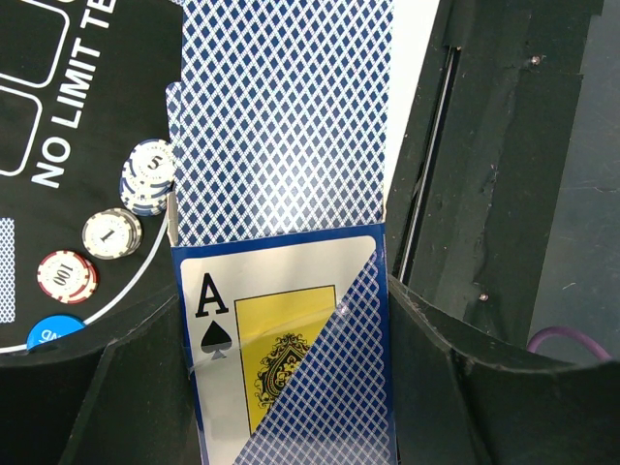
Q1. the spot at (583, 58) vs the spot at (358, 308), which is further away
a: the spot at (583, 58)
b: the spot at (358, 308)
A1. a: the spot at (583, 58)

Q2. Can you tell me whether the spot at (270, 140) or the spot at (526, 348) is closer to the camera?
a: the spot at (270, 140)
b: the spot at (526, 348)
A2. a: the spot at (270, 140)

Q3. how far away is the spot at (456, 16) from the camera in this shot
a: 37.2 centimetres
b: 63.3 centimetres
c: 107.9 centimetres
d: 183.7 centimetres
A3. a: 37.2 centimetres

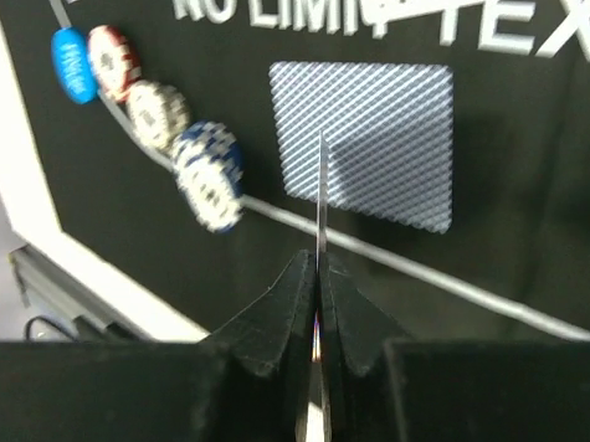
Q4. the spot at (165, 127) vs the spot at (524, 72), which is further away
a: the spot at (165, 127)
b: the spot at (524, 72)
A4. a: the spot at (165, 127)

Q5. Can you tell me whether the spot at (282, 332) or the spot at (553, 239) is closer to the camera?
a: the spot at (282, 332)
b: the spot at (553, 239)
A5. a: the spot at (282, 332)

Q6. how far away is the spot at (450, 195) from the camera in this shot
a: 35.1 centimetres
b: 18.0 centimetres
A6. b: 18.0 centimetres

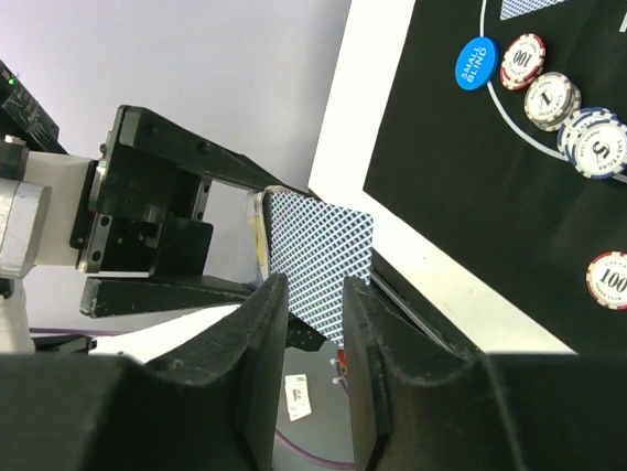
Q7. the spot at (571, 78) vs the spot at (369, 290), which is further away
a: the spot at (369, 290)
b: the spot at (571, 78)
A7. b: the spot at (571, 78)

Q8. Can you tell me whether the spot at (260, 97) or the spot at (172, 186) is closer to the camera?
a: the spot at (172, 186)
b: the spot at (260, 97)
A8. a: the spot at (172, 186)

Q9. how far away is the spot at (216, 420) from the camera in this shot
a: 5.3 centimetres
b: 8.4 centimetres
c: 13.2 centimetres
d: 20.8 centimetres
A9. a: 5.3 centimetres

